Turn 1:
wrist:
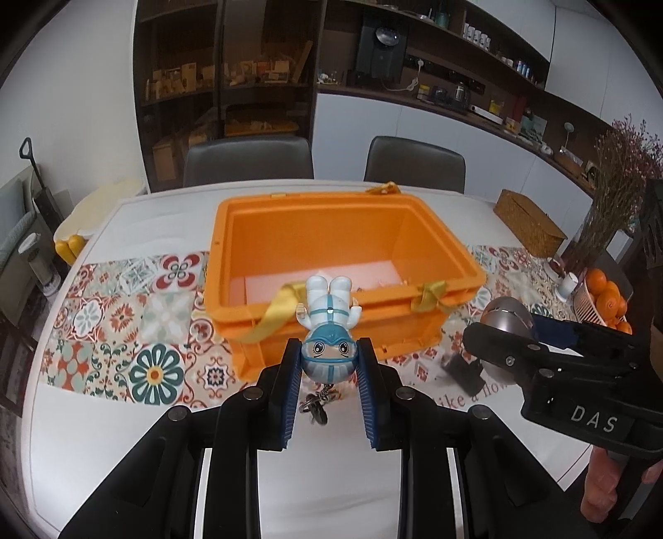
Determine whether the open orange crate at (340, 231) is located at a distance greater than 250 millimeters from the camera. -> yep
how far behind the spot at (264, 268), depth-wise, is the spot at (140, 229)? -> 89 millimeters
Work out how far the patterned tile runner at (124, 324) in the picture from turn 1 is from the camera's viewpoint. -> 310 millimeters
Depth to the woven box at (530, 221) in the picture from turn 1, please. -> 580 millimeters
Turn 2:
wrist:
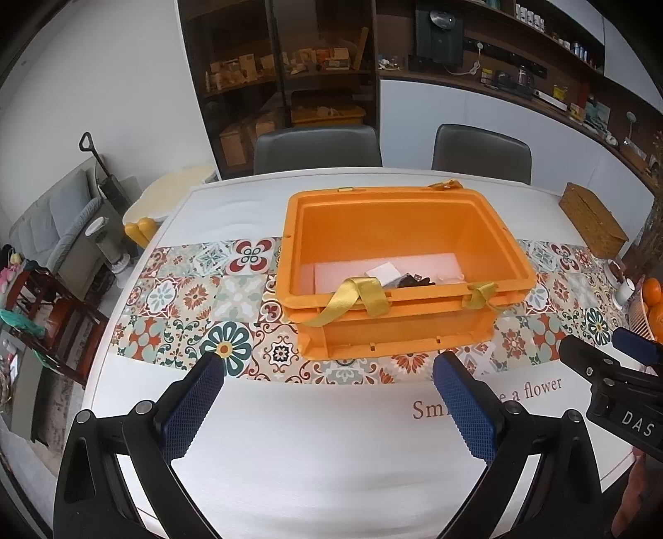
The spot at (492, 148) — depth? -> 609 millimeters
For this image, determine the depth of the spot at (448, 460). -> 237 millimeters
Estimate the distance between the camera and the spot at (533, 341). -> 317 millimeters
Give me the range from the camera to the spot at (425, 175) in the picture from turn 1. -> 757 millimeters
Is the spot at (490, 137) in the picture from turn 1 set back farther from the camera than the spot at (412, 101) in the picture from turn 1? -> yep
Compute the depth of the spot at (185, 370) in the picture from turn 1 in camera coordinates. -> 286 millimeters
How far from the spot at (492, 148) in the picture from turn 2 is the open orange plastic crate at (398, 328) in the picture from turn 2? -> 722 millimeters
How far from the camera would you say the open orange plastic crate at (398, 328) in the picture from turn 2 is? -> 300 millimeters
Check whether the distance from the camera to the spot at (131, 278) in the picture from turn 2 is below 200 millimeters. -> nope
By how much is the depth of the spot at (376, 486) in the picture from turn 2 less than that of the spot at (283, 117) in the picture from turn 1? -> 1019 millimeters
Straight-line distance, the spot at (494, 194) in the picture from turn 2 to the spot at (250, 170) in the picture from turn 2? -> 1210 millimeters
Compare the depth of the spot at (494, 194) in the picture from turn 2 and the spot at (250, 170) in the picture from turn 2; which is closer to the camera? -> the spot at (494, 194) in the picture from turn 2
